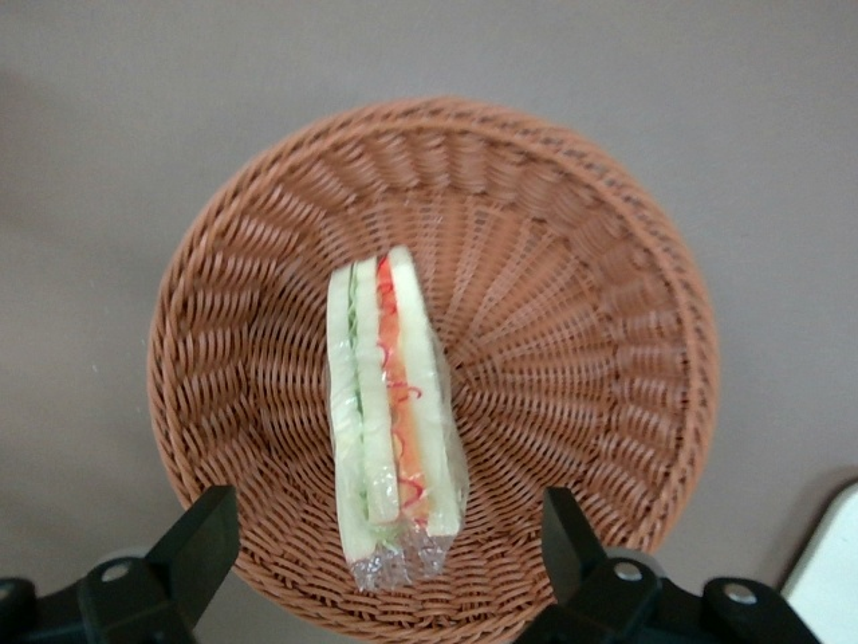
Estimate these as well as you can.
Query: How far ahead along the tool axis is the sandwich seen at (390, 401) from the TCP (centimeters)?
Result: 6.5 centimeters
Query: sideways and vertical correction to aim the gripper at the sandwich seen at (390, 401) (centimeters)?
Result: 0.6 centimeters left / 1.0 centimeters up
